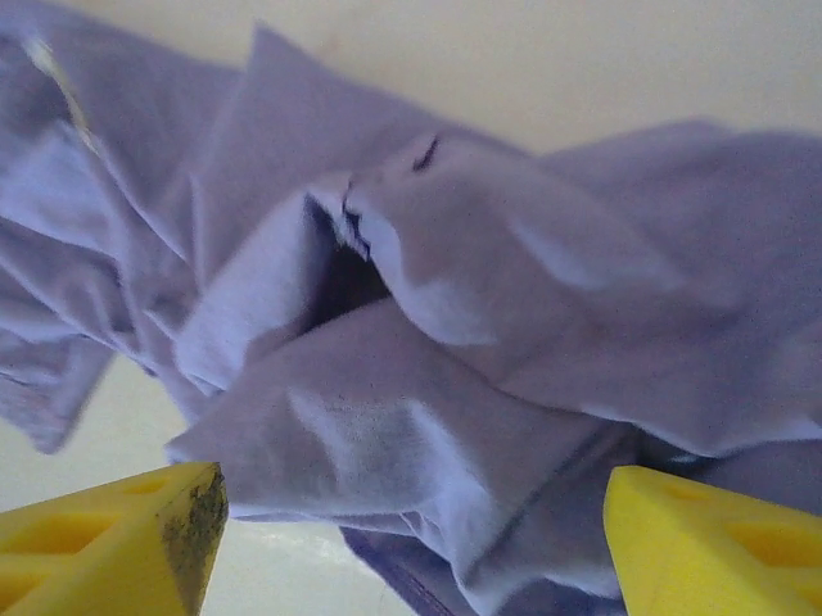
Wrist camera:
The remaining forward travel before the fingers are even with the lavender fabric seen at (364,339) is 4.2 cm.
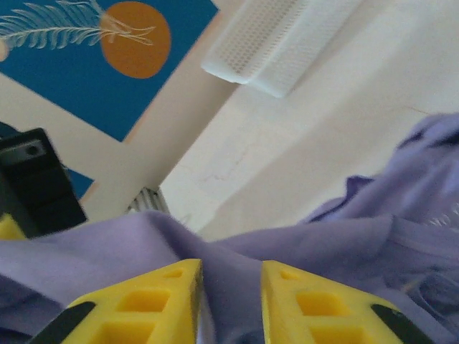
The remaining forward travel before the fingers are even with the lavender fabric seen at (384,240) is 12.9 cm.
